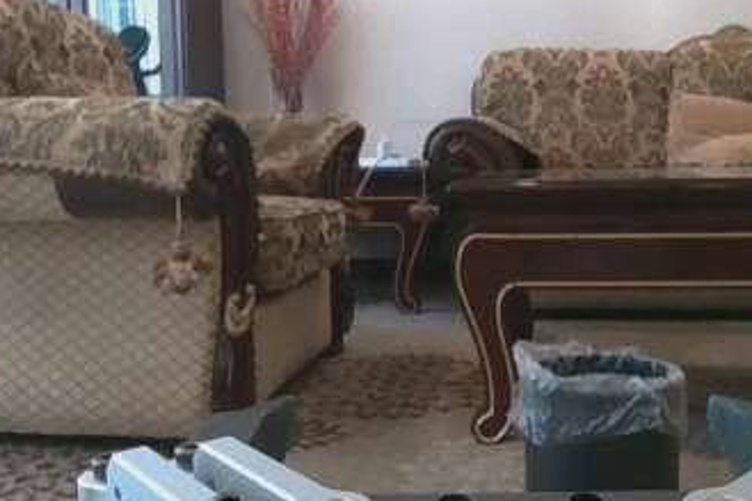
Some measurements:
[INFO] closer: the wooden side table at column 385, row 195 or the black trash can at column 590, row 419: the black trash can
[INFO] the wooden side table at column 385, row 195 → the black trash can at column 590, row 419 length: 2010 millimeters
